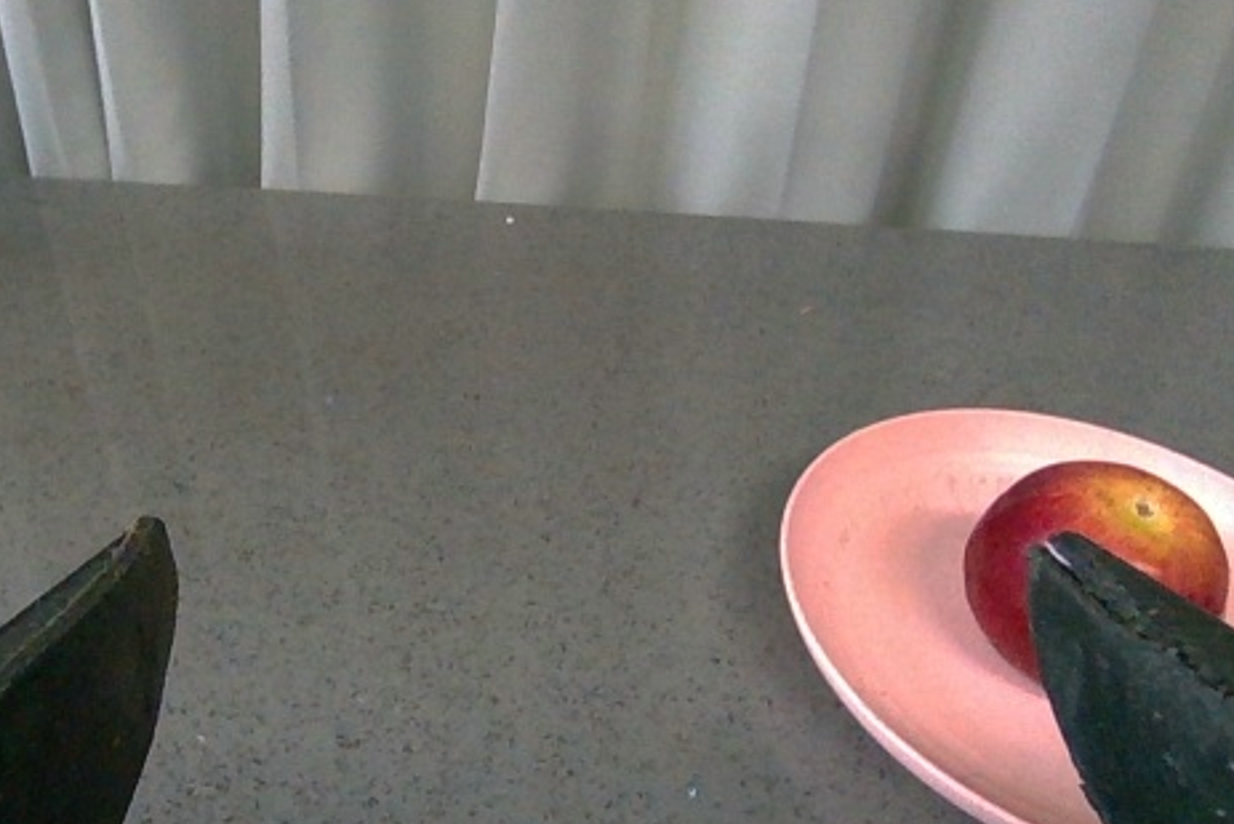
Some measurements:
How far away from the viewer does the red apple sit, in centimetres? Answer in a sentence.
The camera is 35.2 centimeters from the red apple.

